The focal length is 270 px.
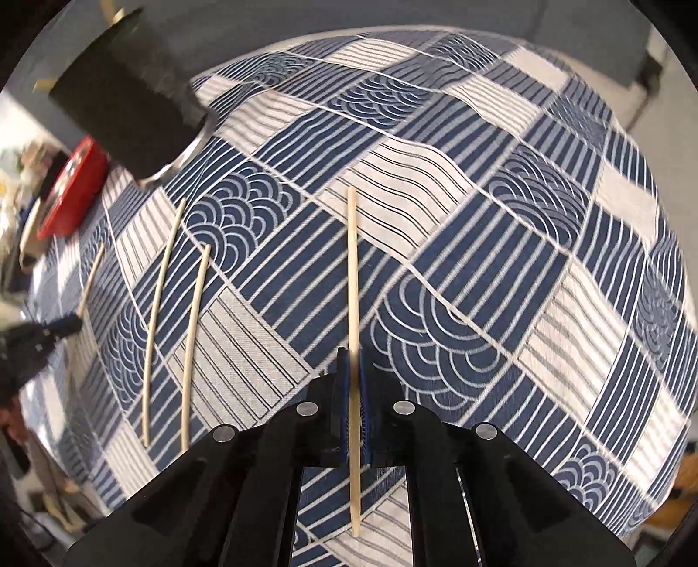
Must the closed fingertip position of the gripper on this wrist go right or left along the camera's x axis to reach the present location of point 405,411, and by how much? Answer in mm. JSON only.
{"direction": "right", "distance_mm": 17}

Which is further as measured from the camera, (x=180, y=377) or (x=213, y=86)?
(x=213, y=86)

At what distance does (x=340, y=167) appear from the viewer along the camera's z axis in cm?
16.1

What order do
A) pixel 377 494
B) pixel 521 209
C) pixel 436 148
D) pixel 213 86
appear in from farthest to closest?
pixel 213 86, pixel 436 148, pixel 521 209, pixel 377 494

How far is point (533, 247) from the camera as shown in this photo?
128 millimetres

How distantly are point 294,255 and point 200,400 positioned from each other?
0.343 feet

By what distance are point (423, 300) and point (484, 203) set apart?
2.86 inches

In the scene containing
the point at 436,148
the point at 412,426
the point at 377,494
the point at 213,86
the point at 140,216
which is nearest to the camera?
the point at 412,426

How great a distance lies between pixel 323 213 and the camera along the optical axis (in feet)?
0.504

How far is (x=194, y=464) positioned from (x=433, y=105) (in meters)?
0.251

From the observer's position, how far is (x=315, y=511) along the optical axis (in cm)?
10.7

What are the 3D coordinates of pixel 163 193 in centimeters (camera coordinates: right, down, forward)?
(-16.7, -8.8, 18.9)

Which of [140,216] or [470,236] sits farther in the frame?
[140,216]

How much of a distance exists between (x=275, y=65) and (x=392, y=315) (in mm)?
309

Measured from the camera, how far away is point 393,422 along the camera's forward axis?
0.075 m

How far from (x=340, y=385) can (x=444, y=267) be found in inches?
3.19

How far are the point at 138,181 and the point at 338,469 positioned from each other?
0.296m

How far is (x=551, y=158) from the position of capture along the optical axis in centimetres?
14.2

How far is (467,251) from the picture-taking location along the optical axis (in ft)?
0.439

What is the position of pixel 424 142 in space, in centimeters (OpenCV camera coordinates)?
(5.2, -10.1, 15.8)

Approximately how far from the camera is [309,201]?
0.158m

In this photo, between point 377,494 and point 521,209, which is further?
point 521,209

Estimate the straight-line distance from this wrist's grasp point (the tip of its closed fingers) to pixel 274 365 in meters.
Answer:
0.040

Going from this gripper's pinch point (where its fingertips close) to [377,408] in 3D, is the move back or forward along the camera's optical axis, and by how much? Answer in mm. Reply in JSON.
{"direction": "back", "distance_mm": 49}

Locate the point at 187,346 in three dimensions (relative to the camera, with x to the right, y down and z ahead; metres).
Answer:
(-0.099, 0.035, 0.142)

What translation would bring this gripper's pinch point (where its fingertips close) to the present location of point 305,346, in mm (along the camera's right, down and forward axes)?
(-23, -8, 5)

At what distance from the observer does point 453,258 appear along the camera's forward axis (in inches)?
5.28
